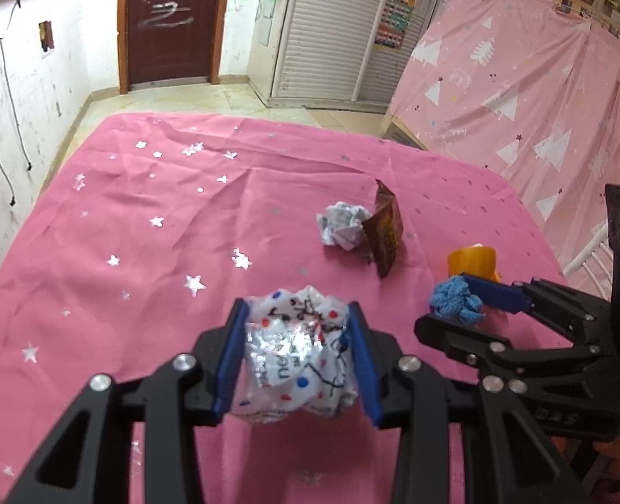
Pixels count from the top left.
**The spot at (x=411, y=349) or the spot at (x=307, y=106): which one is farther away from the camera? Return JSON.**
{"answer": "spot at (x=307, y=106)"}

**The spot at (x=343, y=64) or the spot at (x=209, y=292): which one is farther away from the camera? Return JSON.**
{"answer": "spot at (x=343, y=64)"}

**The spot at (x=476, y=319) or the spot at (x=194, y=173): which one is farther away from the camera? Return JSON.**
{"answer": "spot at (x=194, y=173)"}

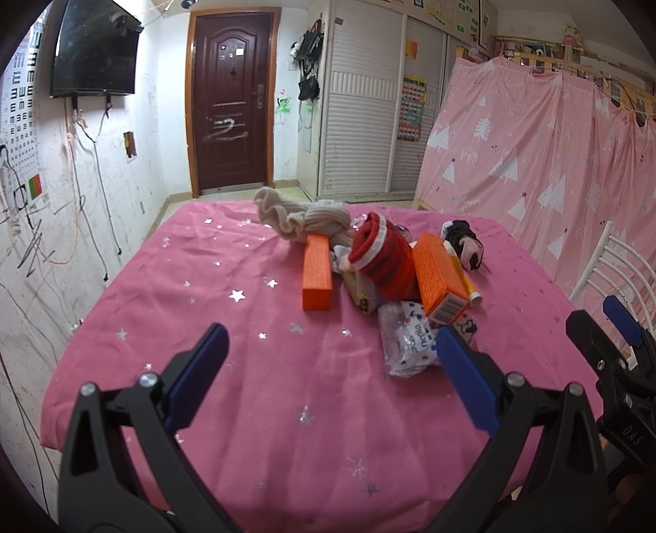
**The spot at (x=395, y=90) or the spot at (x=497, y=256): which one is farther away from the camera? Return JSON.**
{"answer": "spot at (x=395, y=90)"}

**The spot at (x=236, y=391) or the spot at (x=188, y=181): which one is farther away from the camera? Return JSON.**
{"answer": "spot at (x=188, y=181)"}

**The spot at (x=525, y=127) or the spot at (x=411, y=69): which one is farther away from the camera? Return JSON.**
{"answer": "spot at (x=411, y=69)"}

